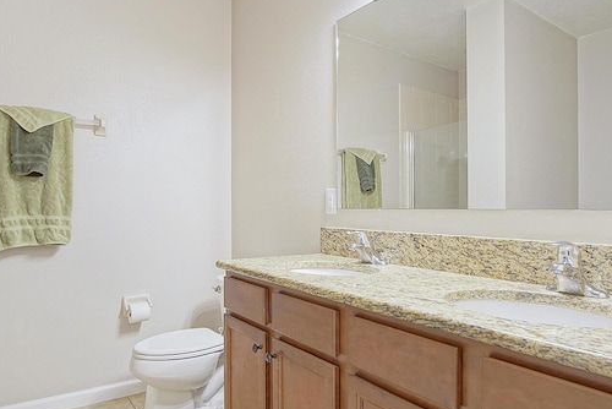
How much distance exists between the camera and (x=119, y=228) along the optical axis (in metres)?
2.51

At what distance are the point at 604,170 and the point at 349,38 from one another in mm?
1264

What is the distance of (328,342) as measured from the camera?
1170 millimetres

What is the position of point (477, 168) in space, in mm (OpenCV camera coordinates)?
(610, -128, 1471)

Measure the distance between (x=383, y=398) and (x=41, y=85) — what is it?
233 centimetres

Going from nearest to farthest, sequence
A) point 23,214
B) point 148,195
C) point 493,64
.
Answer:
1. point 493,64
2. point 23,214
3. point 148,195

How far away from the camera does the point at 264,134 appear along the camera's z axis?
258cm

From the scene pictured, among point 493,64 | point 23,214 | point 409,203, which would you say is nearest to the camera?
point 493,64

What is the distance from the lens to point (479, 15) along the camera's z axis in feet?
4.91

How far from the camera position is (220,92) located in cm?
290

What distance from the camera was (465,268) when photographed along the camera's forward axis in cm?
140

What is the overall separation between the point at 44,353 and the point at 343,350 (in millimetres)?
1939

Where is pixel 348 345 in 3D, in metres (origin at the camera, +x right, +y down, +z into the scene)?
(0.11, 0.37, 1.11)

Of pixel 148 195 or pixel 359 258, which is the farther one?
pixel 148 195

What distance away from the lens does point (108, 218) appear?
8.13 feet

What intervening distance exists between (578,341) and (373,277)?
0.70 m

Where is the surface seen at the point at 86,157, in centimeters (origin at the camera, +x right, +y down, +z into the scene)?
(-123, -26, 241)

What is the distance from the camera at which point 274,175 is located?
98.0 inches

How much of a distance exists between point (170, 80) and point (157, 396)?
183 centimetres

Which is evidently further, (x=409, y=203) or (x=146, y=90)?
(x=146, y=90)

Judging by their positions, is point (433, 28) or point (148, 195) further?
point (148, 195)

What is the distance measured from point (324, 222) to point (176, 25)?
1.64 meters

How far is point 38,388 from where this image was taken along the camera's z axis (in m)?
2.28
